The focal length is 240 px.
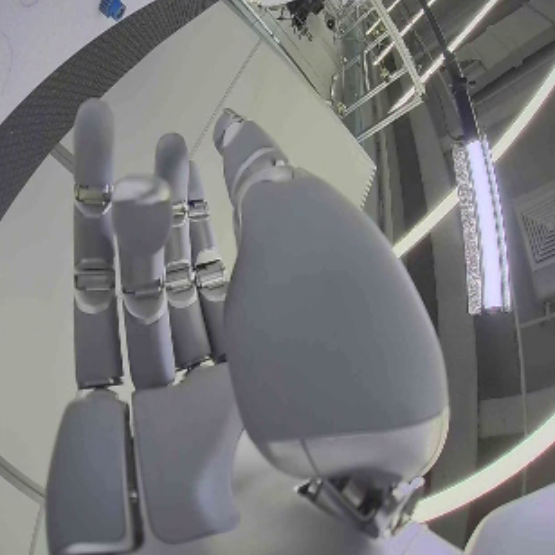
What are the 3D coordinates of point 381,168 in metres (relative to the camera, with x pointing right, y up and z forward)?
(0.976, 0.768, 2.035)

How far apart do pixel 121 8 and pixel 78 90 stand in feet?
0.403

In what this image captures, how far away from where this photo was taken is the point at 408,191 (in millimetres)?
2029

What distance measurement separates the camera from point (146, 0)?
0.191 meters

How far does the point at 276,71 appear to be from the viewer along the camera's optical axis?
0.928 meters

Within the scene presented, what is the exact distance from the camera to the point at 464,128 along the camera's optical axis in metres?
0.499

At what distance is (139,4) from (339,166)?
3.623ft

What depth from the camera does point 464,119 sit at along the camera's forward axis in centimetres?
49.4

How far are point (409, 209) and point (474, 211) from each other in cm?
169.4

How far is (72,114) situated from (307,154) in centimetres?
99.2

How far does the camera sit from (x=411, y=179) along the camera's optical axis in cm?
201.9

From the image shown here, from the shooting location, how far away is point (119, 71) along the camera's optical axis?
0.901 ft

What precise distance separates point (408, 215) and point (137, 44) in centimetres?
224.2

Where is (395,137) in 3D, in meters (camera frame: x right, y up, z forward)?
(1.257, 1.100, 2.173)

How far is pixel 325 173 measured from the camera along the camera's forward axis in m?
1.123

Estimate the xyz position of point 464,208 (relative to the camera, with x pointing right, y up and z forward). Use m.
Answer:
(0.481, 0.117, 0.511)

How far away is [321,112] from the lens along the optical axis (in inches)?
41.52
